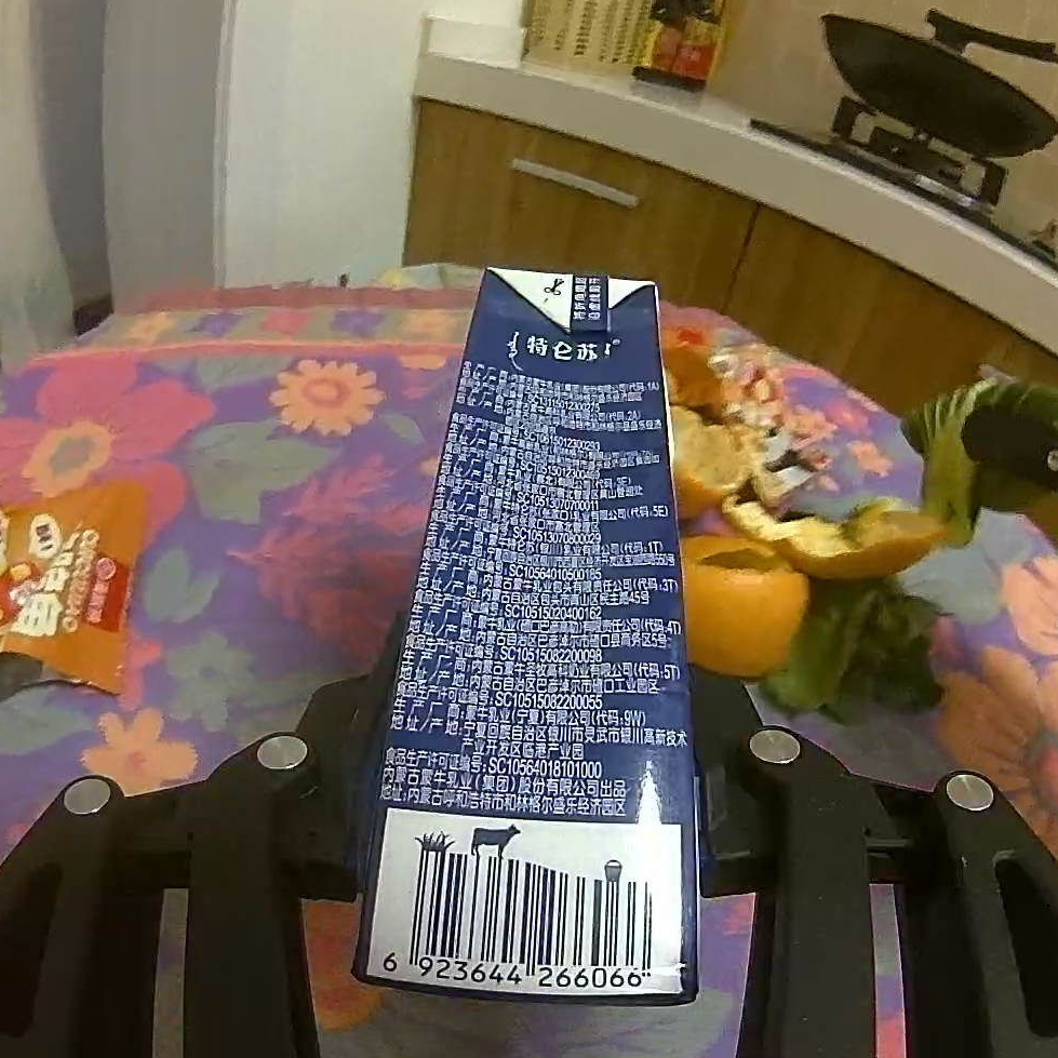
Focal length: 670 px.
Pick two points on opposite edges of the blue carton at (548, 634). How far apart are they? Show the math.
Physical size ≈ 3.8 cm
Opposite edges: (407, 629), (683, 640)
Size in pixels = √((683 - 407)² + (640 - 629)²) = 276 px
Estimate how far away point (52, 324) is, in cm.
72.2
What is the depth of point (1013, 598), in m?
0.243
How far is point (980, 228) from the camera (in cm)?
45.7
